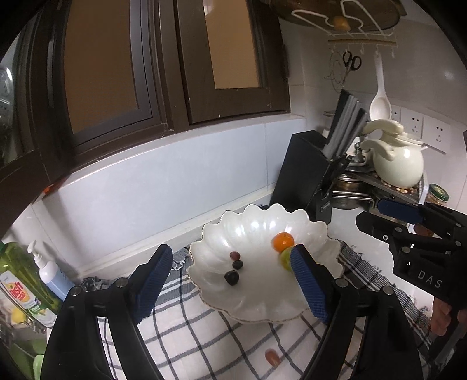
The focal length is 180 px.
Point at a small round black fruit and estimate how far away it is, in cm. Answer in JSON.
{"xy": [232, 277], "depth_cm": 31.1}
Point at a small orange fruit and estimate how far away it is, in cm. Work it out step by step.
Pixel: (282, 240)
Edge pixels: (272, 246), (292, 236)
Size in pixels = √((292 - 272)² + (246 - 236)²) = 22 px
Physical size ≈ 4.8 cm
Distance from the camera = focal length · physical size / size in pixels = 180 · 4.8 / 22 = 39.3 cm
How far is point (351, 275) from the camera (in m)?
0.288
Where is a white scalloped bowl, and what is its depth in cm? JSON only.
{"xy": [266, 293], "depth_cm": 29.2}
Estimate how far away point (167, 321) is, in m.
0.260
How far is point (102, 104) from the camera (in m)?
0.325
